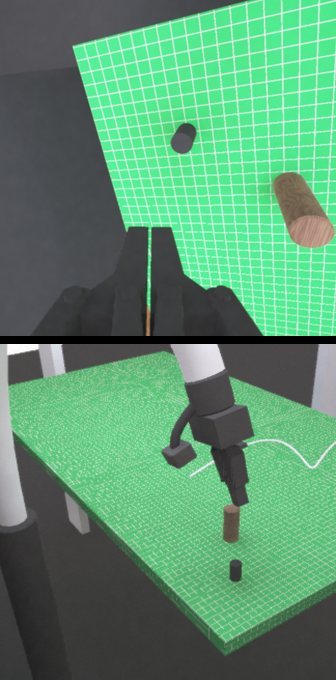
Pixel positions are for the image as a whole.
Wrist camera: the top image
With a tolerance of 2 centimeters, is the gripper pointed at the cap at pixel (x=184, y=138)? No
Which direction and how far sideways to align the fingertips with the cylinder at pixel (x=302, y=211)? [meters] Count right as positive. +0.11
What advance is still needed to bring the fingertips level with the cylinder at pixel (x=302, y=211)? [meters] 0.06
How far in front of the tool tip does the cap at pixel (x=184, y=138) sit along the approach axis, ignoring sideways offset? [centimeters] 10
